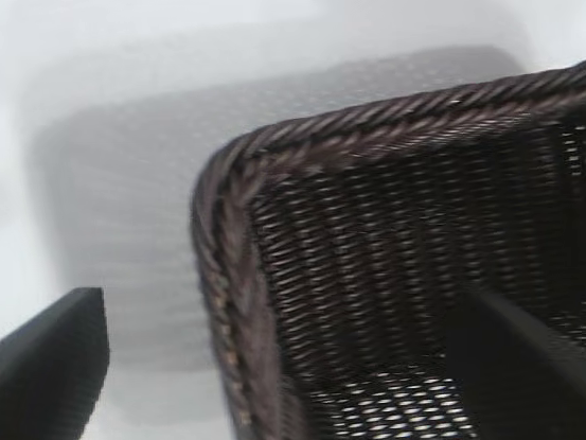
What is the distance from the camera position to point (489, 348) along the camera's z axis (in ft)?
0.359

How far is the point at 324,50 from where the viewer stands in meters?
0.335

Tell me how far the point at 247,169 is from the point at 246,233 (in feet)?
0.091

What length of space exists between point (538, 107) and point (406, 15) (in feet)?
0.381

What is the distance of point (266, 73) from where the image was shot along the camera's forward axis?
1.067 ft

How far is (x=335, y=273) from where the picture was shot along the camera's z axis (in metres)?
0.330

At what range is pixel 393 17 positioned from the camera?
13.61 inches

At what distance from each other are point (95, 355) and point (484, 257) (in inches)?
11.42

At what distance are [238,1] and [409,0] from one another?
111mm

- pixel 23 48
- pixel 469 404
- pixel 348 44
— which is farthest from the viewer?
pixel 348 44

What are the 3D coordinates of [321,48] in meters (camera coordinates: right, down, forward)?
(0.018, -0.106, 0.334)

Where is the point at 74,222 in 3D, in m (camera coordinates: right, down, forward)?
(-0.120, 0.001, 0.301)

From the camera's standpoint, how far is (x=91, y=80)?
298mm

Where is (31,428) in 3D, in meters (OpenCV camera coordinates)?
(-0.040, 0.032, 0.084)

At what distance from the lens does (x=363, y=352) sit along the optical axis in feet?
1.108

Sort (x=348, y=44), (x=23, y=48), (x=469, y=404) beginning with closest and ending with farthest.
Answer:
(x=469, y=404) < (x=23, y=48) < (x=348, y=44)

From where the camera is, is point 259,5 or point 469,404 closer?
point 469,404

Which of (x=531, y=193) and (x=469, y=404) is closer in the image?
(x=469, y=404)

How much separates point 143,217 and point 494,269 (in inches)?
8.69

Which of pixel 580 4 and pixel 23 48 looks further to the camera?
pixel 580 4

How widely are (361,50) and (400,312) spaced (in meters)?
0.165

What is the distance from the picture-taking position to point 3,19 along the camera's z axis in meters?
0.284

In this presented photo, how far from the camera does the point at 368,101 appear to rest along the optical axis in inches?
13.57
